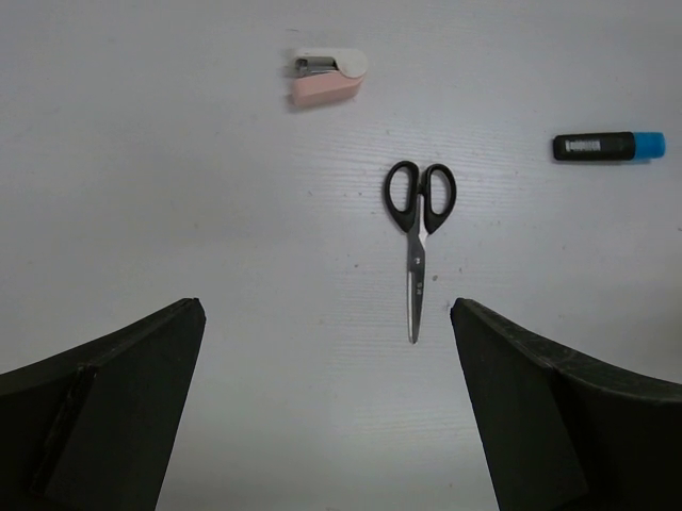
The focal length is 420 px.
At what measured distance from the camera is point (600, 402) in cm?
6.6

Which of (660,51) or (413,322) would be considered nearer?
(413,322)

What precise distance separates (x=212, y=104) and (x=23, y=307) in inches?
8.61

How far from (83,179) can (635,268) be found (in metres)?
0.49

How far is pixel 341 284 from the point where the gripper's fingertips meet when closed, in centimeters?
20.4

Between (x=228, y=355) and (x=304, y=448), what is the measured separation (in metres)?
0.10

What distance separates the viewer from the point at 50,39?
0.34 metres

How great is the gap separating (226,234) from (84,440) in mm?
271

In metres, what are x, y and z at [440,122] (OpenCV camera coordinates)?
(0.088, -0.126, 0.376)

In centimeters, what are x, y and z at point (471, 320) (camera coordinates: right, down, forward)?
(4.0, 1.9, 13.2)

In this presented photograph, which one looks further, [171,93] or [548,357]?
[171,93]

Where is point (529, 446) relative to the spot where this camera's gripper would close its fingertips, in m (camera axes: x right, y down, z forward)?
(0.047, 0.025, -0.058)

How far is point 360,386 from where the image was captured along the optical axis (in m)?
0.35

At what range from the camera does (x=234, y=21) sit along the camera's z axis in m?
0.36

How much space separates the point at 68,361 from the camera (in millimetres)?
89

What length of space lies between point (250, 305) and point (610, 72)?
1.335 feet

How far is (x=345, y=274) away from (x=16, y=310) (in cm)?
25.8

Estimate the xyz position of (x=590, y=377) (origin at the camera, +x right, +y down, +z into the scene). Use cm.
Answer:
(4.6, 2.2, 7.7)

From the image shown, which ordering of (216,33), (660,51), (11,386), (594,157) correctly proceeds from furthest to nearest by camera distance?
(660,51)
(594,157)
(216,33)
(11,386)

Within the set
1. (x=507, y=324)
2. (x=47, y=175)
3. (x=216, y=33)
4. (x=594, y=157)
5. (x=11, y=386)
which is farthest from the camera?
(x=594, y=157)

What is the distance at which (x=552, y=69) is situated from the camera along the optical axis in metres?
0.40

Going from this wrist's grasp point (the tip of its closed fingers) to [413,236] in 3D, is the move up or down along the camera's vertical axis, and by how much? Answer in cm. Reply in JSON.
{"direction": "up", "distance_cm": 3.8}

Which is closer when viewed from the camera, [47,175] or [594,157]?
[47,175]

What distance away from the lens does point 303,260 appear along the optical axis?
1.150 feet

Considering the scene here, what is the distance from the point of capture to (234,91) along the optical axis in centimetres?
35.4

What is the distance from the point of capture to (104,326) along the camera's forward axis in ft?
1.07

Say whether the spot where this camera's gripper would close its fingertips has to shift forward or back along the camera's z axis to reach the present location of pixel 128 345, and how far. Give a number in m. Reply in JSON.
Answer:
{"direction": "back", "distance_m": 0.050}
